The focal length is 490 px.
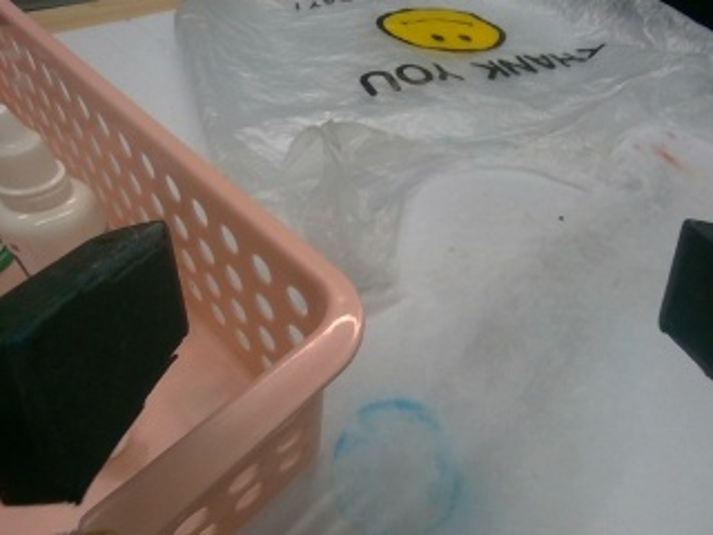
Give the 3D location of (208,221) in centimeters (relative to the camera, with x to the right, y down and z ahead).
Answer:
(-4.3, -1.3, 14.5)

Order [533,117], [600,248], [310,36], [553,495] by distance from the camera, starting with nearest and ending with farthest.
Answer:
1. [553,495]
2. [600,248]
3. [533,117]
4. [310,36]

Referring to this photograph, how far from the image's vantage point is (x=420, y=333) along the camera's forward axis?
8.12 inches

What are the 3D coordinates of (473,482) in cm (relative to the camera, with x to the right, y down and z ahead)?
(4.1, 7.5, 16.5)

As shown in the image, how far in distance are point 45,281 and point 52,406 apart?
17 millimetres

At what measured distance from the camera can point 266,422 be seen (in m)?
0.091

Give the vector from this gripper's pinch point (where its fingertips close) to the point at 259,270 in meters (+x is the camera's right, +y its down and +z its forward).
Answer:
(-0.041, 0.005, 0.029)

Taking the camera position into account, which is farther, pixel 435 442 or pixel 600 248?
pixel 600 248

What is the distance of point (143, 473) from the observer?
8.4 centimetres

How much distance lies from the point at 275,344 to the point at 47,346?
0.094 metres

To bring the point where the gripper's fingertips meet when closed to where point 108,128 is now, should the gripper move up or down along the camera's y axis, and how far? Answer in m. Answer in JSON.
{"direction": "up", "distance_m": 0.043}

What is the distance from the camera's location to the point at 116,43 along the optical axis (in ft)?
1.204

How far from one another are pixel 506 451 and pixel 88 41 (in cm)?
39.2

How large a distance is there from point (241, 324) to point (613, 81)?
1.198ft

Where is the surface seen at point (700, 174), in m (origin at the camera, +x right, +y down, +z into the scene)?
(0.224, -0.060, 0.293)

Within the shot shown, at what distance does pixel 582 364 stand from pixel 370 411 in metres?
0.093

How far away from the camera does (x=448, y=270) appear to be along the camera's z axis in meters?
0.231

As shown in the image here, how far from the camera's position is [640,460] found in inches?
6.73

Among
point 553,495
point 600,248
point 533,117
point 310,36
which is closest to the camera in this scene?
point 553,495

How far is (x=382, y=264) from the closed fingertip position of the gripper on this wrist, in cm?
12.6

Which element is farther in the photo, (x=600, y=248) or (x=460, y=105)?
(x=460, y=105)

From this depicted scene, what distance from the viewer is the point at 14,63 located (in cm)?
22.5

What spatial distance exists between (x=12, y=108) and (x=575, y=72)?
1.259 feet

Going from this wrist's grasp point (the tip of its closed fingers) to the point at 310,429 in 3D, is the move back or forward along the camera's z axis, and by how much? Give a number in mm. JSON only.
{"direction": "forward", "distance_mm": 38}

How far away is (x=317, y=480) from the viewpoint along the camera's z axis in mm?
164

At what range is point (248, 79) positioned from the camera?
0.340 meters

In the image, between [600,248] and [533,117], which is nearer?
[600,248]
